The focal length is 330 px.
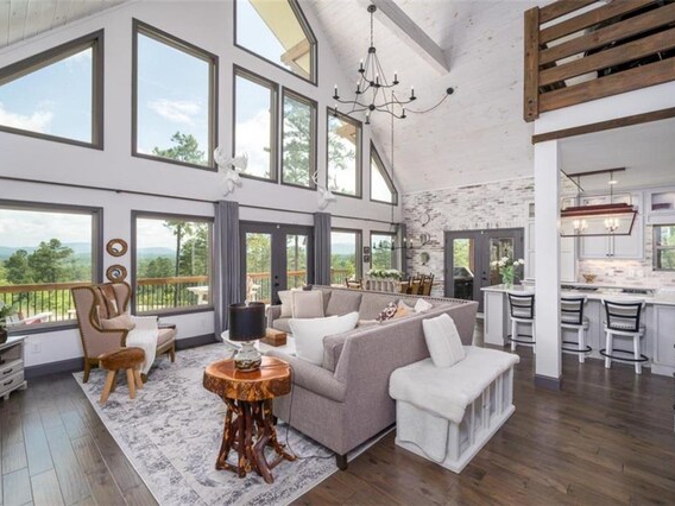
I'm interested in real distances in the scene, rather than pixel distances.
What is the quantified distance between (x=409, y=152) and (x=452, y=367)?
6.96 metres

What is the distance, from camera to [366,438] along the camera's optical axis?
2.60m

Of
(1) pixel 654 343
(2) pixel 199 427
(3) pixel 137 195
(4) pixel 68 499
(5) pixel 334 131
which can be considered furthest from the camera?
(5) pixel 334 131

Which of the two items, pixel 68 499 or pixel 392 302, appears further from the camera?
pixel 392 302

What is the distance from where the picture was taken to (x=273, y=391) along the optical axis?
89.7 inches

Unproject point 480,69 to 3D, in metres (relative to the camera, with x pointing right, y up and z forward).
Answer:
(2.74, 3.51, 6.37)

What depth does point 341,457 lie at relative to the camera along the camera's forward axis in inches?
95.9

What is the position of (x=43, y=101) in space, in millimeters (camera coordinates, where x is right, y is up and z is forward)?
(-3898, 2009, 4416)

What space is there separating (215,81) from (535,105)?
5187mm

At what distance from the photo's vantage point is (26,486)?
223 cm

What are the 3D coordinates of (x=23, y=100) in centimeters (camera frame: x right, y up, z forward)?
(-403, 196, 428)

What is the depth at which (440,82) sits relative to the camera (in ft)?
22.8

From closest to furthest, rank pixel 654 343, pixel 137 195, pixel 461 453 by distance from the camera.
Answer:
1. pixel 461 453
2. pixel 654 343
3. pixel 137 195

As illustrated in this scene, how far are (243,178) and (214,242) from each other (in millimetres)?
1371

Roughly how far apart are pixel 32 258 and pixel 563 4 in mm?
7271

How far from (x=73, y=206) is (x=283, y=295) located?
325 centimetres

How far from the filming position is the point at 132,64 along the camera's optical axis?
508cm

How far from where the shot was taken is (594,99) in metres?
3.63

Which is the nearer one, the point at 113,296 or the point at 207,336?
the point at 113,296

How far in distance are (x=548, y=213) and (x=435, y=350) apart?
229 centimetres

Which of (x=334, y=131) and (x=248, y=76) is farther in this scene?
(x=334, y=131)

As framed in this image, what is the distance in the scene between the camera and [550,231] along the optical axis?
12.8 feet

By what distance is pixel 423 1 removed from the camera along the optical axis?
19.9 ft
